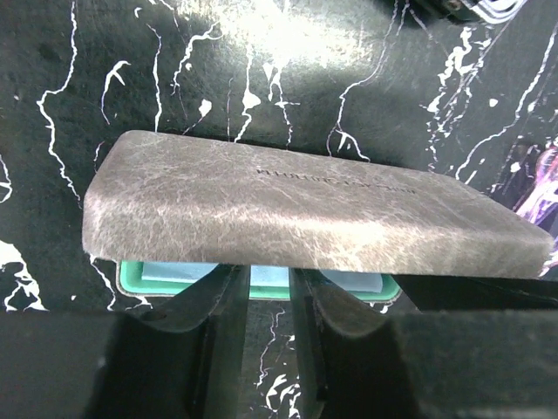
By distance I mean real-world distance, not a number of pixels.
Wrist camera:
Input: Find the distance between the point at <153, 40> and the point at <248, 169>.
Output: My estimate is 2.9 in.
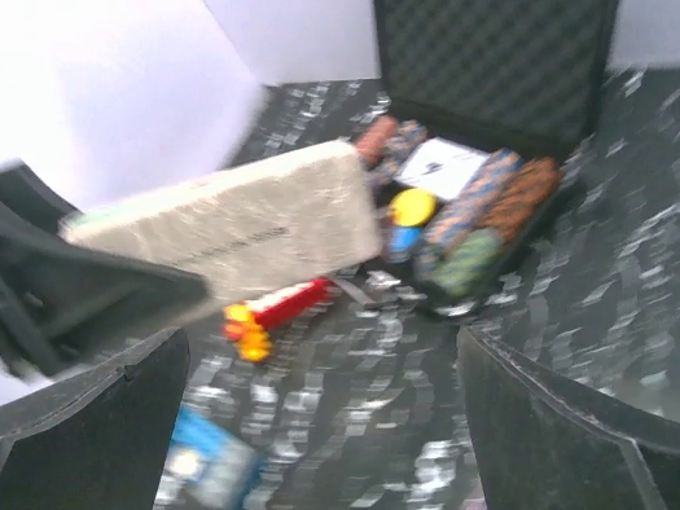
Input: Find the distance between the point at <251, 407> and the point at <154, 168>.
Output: My estimate is 18.0 in.
